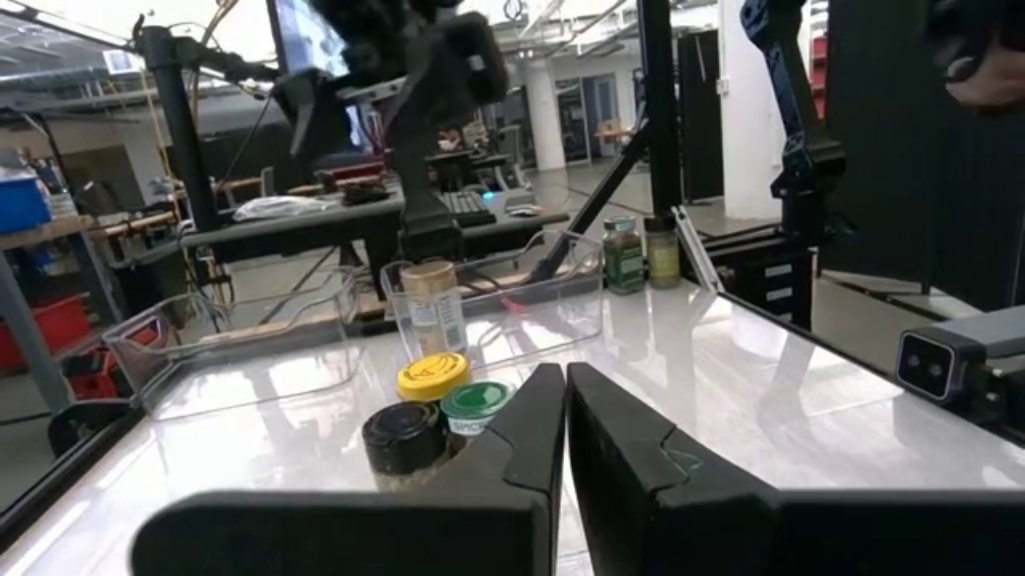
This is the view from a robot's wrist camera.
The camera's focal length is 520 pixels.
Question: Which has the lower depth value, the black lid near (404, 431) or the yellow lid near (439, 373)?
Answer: Looking at the black lid near (404, 431) and the yellow lid near (439, 373), the camera sits closer to the black lid.

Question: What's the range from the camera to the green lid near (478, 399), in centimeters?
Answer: The estimated depth of the green lid near (478, 399) from the camera is 30 centimeters.

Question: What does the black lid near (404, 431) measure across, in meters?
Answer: Width-wise, the black lid near (404, 431) comes in at 0.04 meters.

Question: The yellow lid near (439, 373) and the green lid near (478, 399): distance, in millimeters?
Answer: The distance of the yellow lid near (439, 373) from the green lid near (478, 399) is about 49 millimeters.

